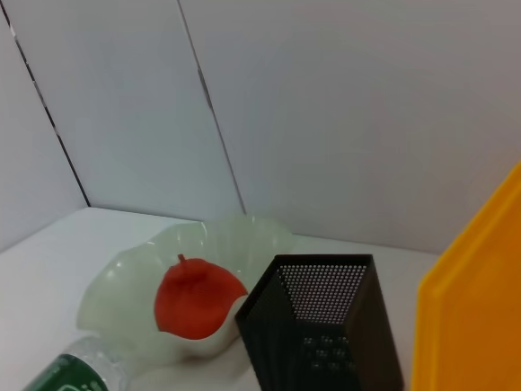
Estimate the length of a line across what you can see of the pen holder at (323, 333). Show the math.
Real span ≈ 10.4 cm
Opposite edges: (239, 329), (391, 329)
Span in pixels = 391 − 239 = 152 px
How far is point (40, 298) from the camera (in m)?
0.692
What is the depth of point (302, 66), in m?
0.525
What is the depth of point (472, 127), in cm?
44.2
